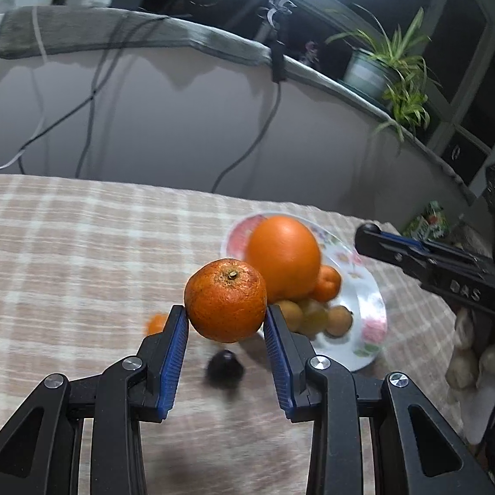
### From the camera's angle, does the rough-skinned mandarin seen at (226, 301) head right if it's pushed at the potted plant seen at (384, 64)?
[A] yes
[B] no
A

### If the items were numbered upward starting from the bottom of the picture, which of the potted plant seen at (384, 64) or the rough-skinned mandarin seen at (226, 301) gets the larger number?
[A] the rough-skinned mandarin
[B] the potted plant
B

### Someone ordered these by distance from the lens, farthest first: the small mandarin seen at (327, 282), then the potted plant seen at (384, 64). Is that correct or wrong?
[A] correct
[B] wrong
B

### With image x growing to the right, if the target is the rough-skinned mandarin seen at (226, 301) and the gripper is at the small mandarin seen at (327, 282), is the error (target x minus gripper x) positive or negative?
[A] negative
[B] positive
A

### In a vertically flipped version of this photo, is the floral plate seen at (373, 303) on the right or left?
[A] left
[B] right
B

